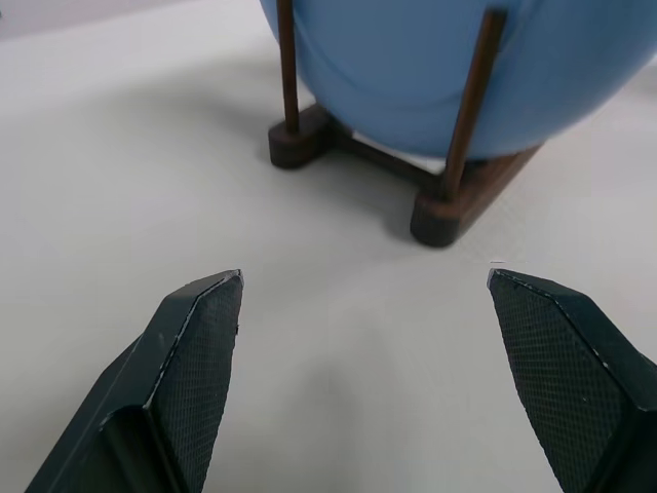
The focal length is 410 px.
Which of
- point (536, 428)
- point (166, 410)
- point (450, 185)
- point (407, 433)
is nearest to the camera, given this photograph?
point (166, 410)

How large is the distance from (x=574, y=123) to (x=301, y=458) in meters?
0.16

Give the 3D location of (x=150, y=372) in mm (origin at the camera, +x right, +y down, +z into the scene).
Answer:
(-27, 19, 61)

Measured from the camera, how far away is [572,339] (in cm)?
6.9

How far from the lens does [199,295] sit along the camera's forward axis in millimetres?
77

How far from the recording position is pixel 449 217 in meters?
0.18

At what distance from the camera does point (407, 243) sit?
7.63 inches

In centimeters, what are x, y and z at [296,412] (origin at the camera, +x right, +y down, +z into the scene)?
(-1.0, 5.1, 12.6)

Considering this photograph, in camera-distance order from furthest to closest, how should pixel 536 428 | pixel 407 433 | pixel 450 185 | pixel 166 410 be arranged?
1. pixel 450 185
2. pixel 407 433
3. pixel 536 428
4. pixel 166 410

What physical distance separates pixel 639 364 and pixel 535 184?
0.19m

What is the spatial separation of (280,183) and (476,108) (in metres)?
0.11

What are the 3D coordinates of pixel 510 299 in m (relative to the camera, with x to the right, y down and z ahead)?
(0.041, 0.012, 0.092)

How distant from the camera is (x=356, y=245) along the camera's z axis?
0.19 metres

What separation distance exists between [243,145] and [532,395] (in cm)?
21.5

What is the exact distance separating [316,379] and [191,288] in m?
0.07

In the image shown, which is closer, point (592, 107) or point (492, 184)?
point (592, 107)

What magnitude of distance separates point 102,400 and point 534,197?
0.22 m

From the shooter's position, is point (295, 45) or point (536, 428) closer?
point (536, 428)

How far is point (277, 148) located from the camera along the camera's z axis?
0.759ft

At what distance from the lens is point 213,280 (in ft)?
0.28

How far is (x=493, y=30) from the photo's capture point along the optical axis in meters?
0.13

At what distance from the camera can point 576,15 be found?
12.4cm

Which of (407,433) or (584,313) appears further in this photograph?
(407,433)
